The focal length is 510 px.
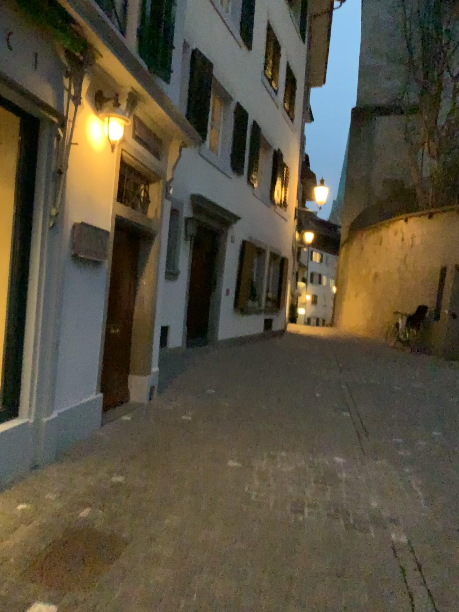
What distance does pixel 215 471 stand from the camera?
3.71m

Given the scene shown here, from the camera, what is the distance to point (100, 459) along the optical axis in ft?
12.2

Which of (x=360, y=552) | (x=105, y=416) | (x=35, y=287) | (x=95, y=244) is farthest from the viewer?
(x=105, y=416)

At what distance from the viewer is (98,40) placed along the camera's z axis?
348 centimetres

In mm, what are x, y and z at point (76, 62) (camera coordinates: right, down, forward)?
(-1042, -1625, 3502)

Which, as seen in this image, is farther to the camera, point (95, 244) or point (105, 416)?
point (105, 416)

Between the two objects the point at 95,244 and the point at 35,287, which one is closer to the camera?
the point at 35,287

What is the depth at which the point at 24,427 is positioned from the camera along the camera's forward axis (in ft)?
11.1

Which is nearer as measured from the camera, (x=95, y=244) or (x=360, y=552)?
(x=360, y=552)

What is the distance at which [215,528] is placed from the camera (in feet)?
9.30

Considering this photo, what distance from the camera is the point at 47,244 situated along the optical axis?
3.53 m

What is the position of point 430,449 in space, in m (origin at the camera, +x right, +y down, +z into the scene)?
(1.82, 1.36, 4.62)

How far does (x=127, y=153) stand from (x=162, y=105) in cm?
68

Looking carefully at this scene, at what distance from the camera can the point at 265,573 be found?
2445 millimetres

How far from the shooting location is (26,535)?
2.58 meters

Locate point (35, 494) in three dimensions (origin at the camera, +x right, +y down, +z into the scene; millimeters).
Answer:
(-1148, 1164, 3043)

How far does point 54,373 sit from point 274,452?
6.21 feet

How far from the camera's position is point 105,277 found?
14.5ft

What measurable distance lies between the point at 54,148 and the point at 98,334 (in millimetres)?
1659

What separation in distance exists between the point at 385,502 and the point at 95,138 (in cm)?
340

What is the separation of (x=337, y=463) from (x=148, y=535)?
1.94 m

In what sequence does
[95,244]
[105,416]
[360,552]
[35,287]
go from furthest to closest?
1. [105,416]
2. [95,244]
3. [35,287]
4. [360,552]

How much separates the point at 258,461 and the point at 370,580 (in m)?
1.59
